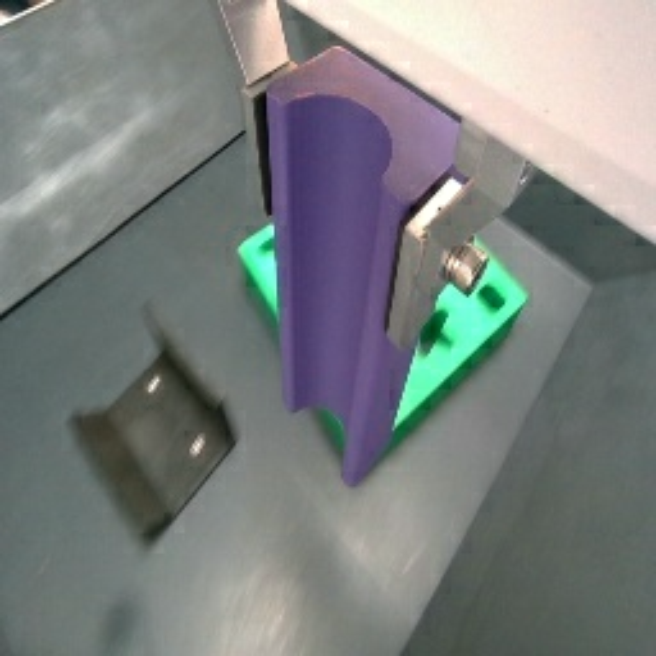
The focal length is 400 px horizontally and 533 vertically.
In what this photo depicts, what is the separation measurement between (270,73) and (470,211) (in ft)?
0.274

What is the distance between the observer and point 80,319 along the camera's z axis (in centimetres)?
47.1

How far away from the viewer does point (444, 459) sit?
0.404 metres

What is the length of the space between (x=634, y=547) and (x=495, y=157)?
0.296 metres

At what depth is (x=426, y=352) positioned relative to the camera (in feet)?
1.423

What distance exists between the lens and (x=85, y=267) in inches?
19.84

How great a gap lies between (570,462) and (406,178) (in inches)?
13.13

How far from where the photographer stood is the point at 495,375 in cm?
44.6

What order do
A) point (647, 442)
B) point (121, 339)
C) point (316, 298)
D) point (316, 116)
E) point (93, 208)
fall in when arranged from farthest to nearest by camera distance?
point (93, 208)
point (121, 339)
point (647, 442)
point (316, 298)
point (316, 116)

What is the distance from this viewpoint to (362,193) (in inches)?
6.04

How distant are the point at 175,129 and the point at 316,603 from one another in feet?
1.607

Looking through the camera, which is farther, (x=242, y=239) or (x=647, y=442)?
(x=242, y=239)

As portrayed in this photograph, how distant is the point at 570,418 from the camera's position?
38.3 cm

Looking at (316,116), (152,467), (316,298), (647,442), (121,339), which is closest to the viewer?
(316,116)

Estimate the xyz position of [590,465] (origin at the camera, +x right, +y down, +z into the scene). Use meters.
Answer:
(0.231, 0.088, 0.338)

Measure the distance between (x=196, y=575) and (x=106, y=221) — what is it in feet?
1.171

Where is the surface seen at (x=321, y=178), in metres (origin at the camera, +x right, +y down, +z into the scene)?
(0.000, -0.043, 0.155)

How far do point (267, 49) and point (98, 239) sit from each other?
461 mm

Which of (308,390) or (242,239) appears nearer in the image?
(308,390)

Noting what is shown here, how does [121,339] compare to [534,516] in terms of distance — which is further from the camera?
[121,339]

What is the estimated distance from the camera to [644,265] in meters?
0.457

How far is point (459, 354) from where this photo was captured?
1.309 feet

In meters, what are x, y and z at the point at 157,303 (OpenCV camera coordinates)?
(-0.197, -0.022, 0.483)
